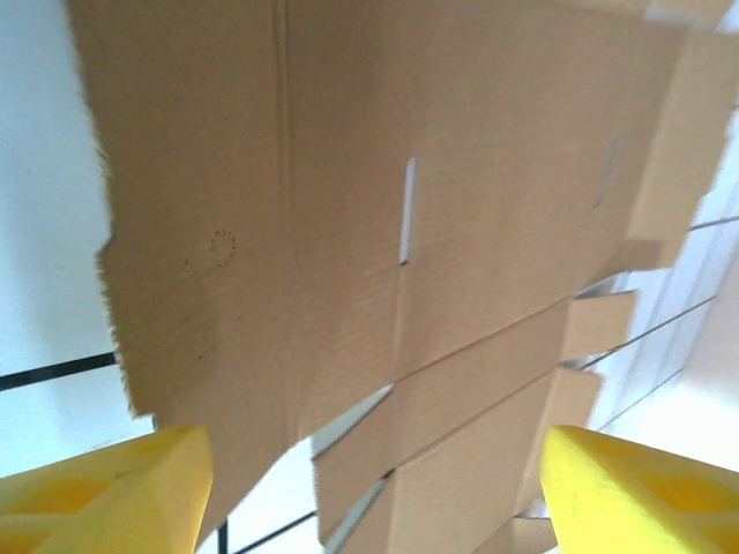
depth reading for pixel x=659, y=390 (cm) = 53.7
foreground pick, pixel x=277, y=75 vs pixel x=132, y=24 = pixel x=132, y=24
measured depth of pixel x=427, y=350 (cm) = 20.4
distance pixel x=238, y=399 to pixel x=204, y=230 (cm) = 5.9
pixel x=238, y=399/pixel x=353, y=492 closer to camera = pixel x=238, y=399
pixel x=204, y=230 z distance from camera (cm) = 11.8
